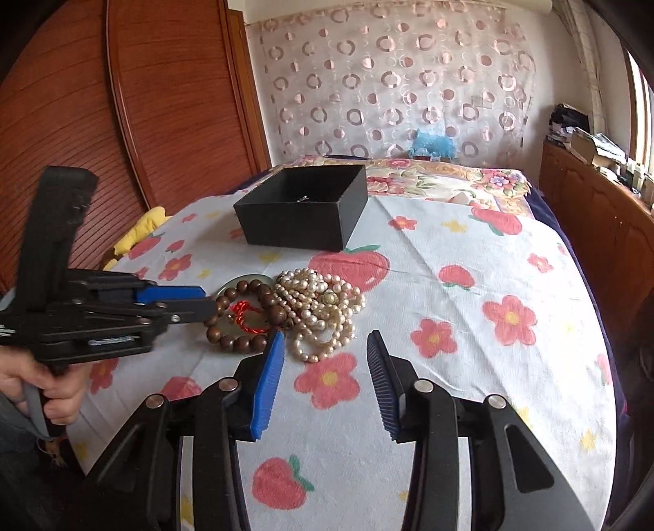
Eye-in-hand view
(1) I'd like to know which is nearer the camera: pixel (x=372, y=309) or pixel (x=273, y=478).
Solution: Pixel (x=273, y=478)
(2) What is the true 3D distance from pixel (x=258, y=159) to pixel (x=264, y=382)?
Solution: Approx. 60.3 in
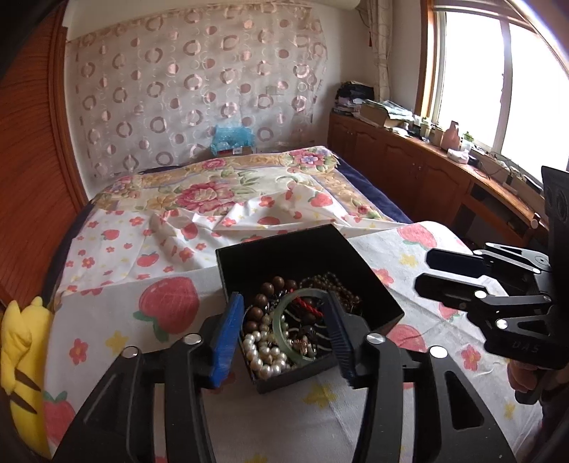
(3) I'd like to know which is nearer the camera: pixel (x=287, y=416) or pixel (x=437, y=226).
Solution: Pixel (x=287, y=416)
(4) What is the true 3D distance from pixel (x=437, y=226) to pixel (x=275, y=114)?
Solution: Approx. 71.5 in
